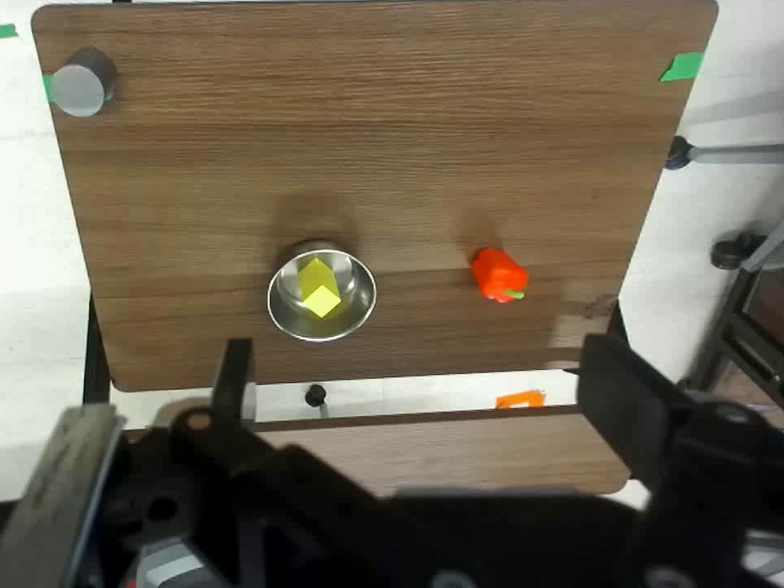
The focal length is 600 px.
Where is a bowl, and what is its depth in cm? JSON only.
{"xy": [354, 289], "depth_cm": 70.5}
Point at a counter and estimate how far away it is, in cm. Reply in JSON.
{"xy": [360, 147], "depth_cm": 61.1}
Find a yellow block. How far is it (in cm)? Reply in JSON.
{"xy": [319, 287], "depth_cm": 65.2}
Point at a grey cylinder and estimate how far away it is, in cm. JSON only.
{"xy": [84, 85], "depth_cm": 51.0}
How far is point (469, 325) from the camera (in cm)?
75.3
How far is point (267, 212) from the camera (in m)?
0.644
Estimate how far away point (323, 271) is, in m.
0.667
